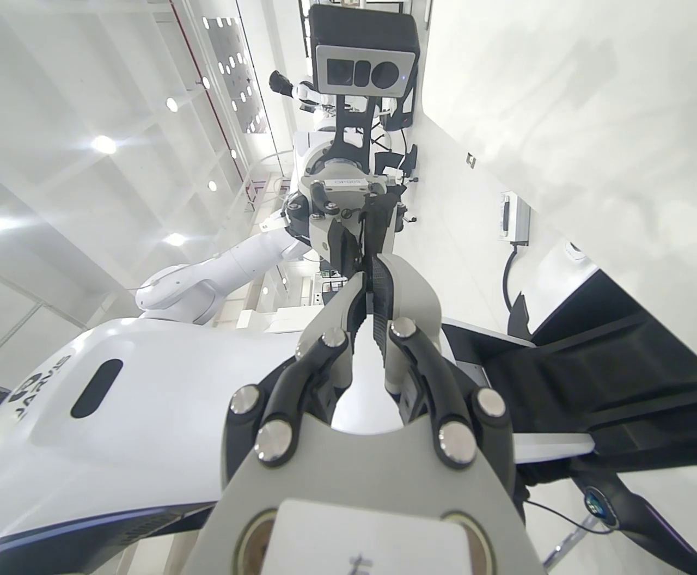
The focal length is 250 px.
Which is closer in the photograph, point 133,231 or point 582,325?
point 582,325

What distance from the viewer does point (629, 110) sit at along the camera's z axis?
0.541ft

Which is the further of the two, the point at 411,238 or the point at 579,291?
the point at 411,238

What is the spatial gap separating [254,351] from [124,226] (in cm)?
577.0

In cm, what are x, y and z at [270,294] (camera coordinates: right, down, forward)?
(-230.1, 60.3, 564.0)

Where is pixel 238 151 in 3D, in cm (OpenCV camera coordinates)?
(-345.4, -309.9, 635.5)

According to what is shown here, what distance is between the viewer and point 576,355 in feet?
1.742

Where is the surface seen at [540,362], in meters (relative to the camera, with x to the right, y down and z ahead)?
(0.396, 0.218, 0.562)

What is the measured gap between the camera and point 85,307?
3893 mm

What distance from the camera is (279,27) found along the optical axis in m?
4.886

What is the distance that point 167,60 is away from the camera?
5008mm

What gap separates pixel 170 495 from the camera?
10.79 inches

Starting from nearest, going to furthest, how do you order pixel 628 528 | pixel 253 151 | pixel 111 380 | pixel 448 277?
pixel 111 380 → pixel 628 528 → pixel 448 277 → pixel 253 151

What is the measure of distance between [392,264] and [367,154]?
0.560 ft

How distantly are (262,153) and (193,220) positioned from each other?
2458 millimetres

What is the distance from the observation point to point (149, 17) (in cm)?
468.8

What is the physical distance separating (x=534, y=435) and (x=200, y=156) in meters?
7.398

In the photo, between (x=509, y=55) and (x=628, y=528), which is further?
(x=628, y=528)

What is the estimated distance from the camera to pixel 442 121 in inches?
17.64

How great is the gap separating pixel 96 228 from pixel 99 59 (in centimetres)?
283.3

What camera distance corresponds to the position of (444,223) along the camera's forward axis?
7.113 feet

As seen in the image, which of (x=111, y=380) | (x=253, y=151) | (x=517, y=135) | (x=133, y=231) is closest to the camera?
(x=517, y=135)

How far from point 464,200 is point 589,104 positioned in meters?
1.719
